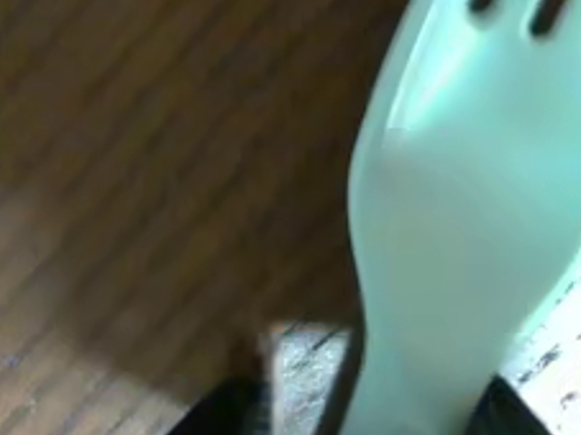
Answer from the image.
Query: I'd like the distance from the camera to point [113, 308].
Result: 9.7 cm
Query: What depth does the camera see the pale green fork at [533, 113] at?
Result: 7.5 cm
Query: Depth to point [328, 26], please.
Result: 8.0 cm
Query: Is point [479, 175] more than 3.6 cm from where the picture was taken?
Result: yes
Query: What's the z-distance of point [561, 323] from the camera?
Result: 9.1 cm
Query: For this image, determine the depth of point [149, 241].
Result: 9.3 cm
